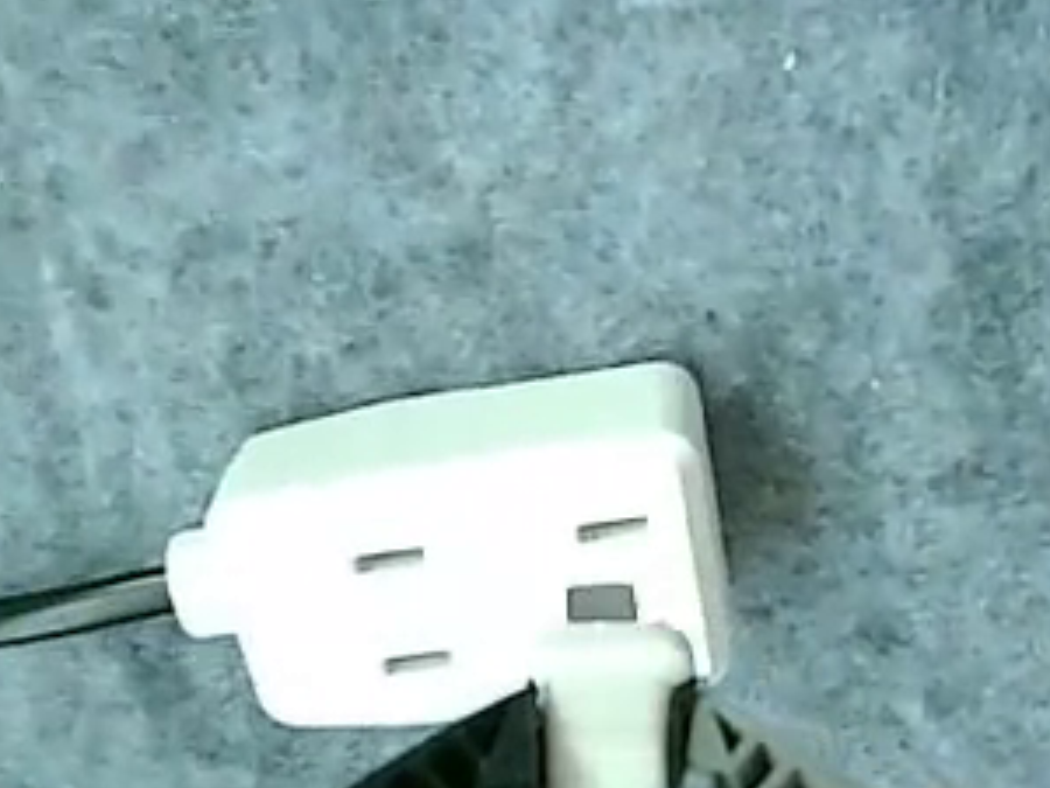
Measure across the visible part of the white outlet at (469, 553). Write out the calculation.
True span: about 5.7 cm
Edges: (173, 599), (716, 515)
Span in pixels = sqrt((716 - 173)^2 + (599 - 515)^2) = 549 px
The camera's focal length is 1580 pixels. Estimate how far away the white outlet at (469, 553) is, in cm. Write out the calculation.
Depth = focal length * true span / span in pixels = 1580 * 5.7 / 549 = 16.4 cm
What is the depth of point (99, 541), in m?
0.171
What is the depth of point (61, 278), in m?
0.157
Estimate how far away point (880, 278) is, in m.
0.160
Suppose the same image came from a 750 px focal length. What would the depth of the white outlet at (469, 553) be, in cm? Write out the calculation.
Depth = focal length * true span / span in pixels = 750 * 5.7 / 549 = 7.8 cm
